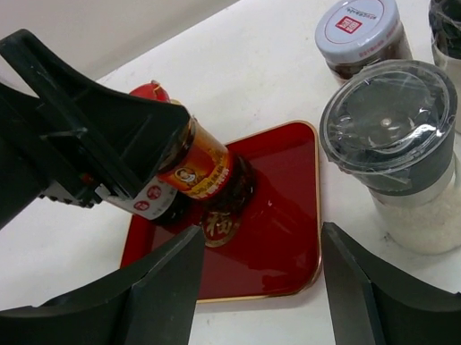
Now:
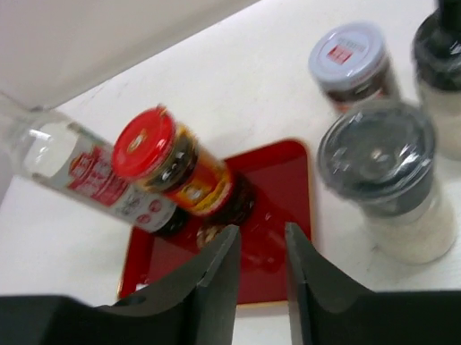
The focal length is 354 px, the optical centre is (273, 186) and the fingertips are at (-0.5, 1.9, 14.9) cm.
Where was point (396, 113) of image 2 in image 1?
[410, 73]
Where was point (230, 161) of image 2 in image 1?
[231, 146]
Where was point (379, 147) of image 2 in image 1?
[389, 113]
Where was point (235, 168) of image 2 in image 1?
[236, 153]
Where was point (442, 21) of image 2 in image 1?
out of view
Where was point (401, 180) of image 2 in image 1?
[414, 148]
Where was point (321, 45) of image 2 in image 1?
[330, 15]
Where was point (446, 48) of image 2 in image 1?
out of view
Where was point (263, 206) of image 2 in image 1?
[265, 192]
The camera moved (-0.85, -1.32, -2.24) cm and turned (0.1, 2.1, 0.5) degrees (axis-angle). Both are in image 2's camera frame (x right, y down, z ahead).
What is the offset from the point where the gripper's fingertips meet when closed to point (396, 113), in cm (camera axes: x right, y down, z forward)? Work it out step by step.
In image 1: (410, 73)
Lens distortion: small
Without the rotation = (410, 73) rotated by (-0.1, -2.1, -0.5) degrees = (394, 74)
Parallax in y = 74 - 113 = -39 px
Pixels from centre = 74 - 186 = -112 px
Depth = (focal length * move down - pixels from centre * move ahead) / parallax = (354 * (-1.32) - (-112) * (-2.24)) / (-39) = (-467.28 - 250.88) / (-39) = -718.16 / (-39) = 18.4 cm
Right of the camera = (x - centre x) * depth / focal length = (396 - 273) * 18.4 / 354 = 6.4 cm
Down from the camera = (y - centre y) * depth / focal length = (113 - 186) * 18.4 / 354 = -3.8 cm
From the fingertips = (right, down, depth) - fingertips = (6.4, -3.8, 18.4) - (-0.5, 1.9, 14.9) = (6.9, -5.7, 3.5) cm
Between the fingers? no
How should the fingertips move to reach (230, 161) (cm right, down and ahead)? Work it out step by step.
In image 1: (231, 146)
Lens distortion: small
Without the rotation = (231, 146) rotated by (-0.1, -2.1, -0.5) degrees = (217, 147)
Parallax in y = 147 - 161 = -14 px
Pixels from centre = 147 - 186 = -39 px
Depth = (focal length * move down - pixels from centre * move ahead) / parallax = (354 * (-1.32) - (-39) * (-2.24)) / (-14) = (-467.28 - 87.36) / (-14) = -554.64 / (-14) = 39.6 cm
Right of the camera = (x - centre x) * depth / focal length = (230 - 273) * 39.6 / 354 = -4.8 cm
Down from the camera = (y - centre y) * depth / focal length = (161 - 186) * 39.6 / 354 = -2.8 cm
From the fingertips = (right, down, depth) - fingertips = (-4.8, -2.8, 39.6) - (-0.5, 1.9, 14.9) = (-4.3, -4.7, 24.7) cm
Between the fingers? no
